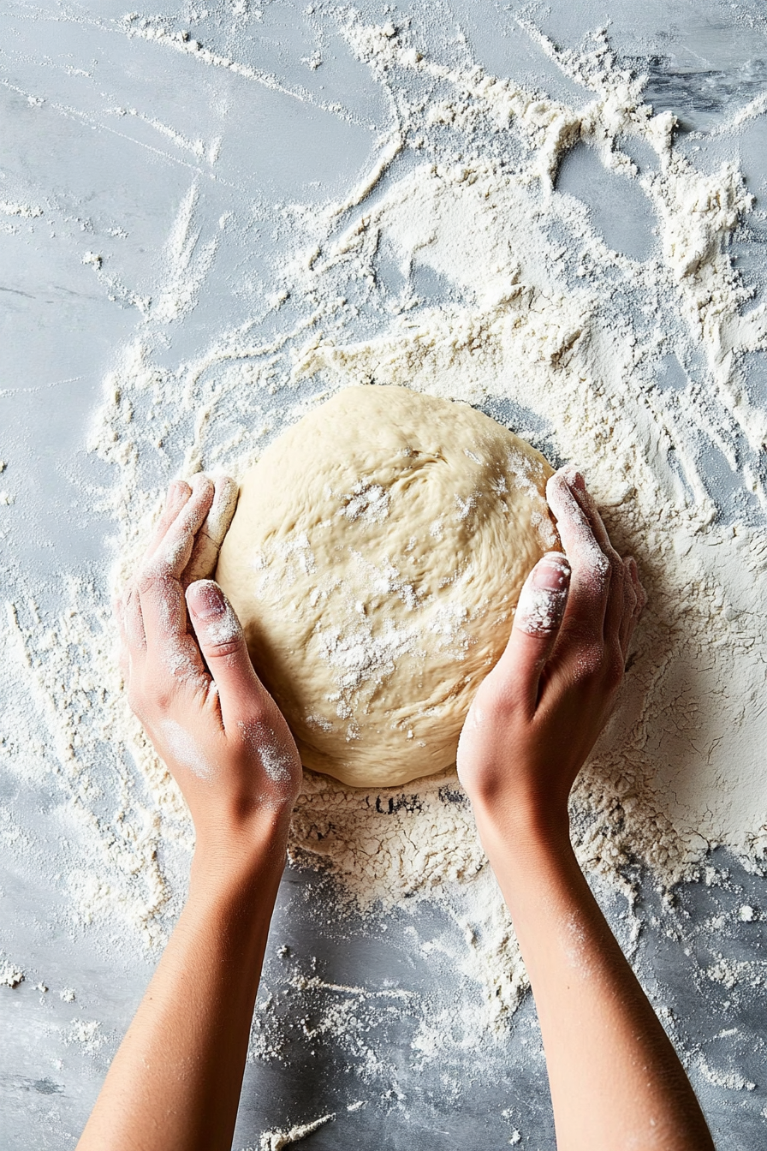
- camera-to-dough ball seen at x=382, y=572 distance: 42.8cm.
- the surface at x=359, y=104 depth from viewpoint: 51.1cm.
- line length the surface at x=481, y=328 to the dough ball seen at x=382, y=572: 16.5cm.
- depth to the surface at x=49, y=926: 50.0cm.
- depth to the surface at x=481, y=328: 50.2cm.
